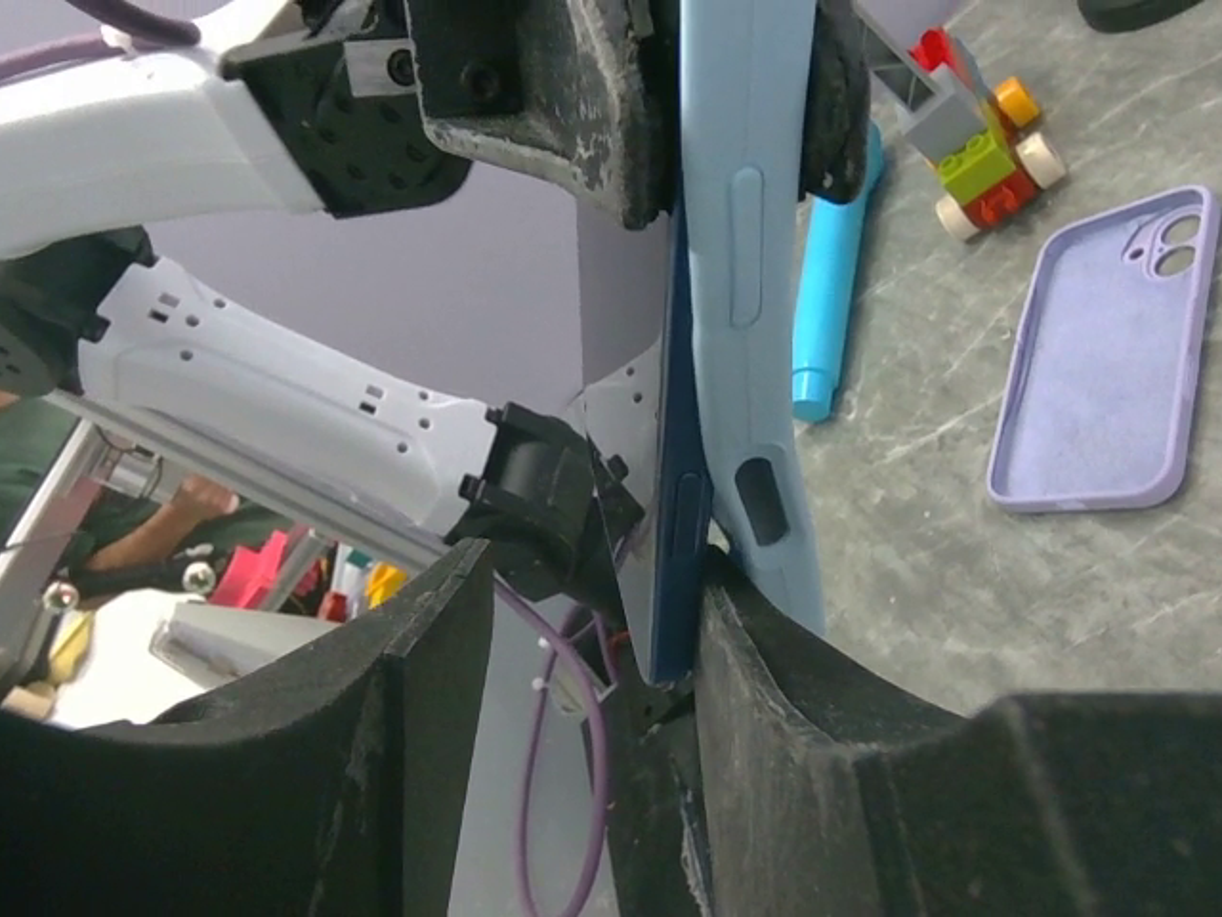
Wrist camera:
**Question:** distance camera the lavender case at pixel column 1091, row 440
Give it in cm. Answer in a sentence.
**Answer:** The lavender case at pixel column 1091, row 440 sits 33.7 cm from the camera.

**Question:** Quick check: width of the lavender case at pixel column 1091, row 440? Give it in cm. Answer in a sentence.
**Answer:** A gripper closing on the lavender case at pixel column 1091, row 440 needs an opening of about 8.1 cm.

